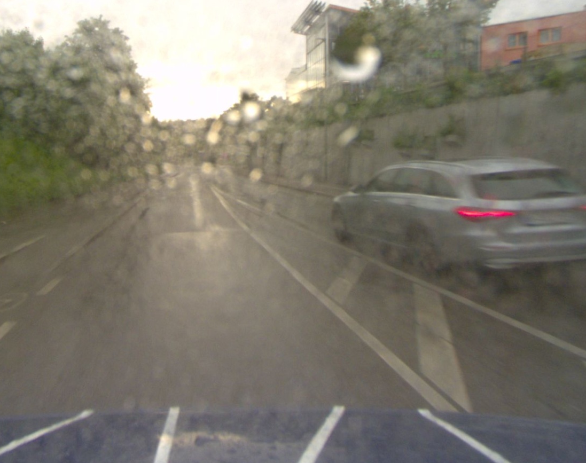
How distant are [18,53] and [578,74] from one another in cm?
2137

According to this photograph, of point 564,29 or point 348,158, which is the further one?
point 564,29

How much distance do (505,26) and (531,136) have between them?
32.1 metres

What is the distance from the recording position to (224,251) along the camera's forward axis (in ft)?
29.6

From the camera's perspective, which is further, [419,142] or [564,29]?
[564,29]

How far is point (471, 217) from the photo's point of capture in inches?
230

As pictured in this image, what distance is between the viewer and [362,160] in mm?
24189

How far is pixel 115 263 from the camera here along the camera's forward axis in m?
7.98

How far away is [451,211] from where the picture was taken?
616 cm

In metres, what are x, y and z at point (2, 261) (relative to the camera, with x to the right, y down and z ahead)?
(-4.83, 0.56, 7.34)

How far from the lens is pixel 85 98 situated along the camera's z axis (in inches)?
1116

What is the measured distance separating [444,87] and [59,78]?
61.7 ft

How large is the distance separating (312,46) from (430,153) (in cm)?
3106

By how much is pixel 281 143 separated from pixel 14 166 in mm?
31412

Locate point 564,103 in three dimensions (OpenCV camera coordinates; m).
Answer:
(5.92, -3.01, 12.65)

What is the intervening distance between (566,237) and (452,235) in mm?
1333

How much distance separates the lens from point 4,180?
1287 centimetres

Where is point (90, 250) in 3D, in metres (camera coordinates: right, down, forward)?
(-4.11, 0.43, 9.27)

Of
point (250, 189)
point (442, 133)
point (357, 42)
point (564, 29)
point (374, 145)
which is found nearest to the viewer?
point (442, 133)

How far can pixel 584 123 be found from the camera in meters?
12.2

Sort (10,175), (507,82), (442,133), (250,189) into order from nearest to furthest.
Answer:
(10,175) < (507,82) < (442,133) < (250,189)

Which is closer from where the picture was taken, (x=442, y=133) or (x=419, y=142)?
(x=442, y=133)

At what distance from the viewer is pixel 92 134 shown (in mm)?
30196
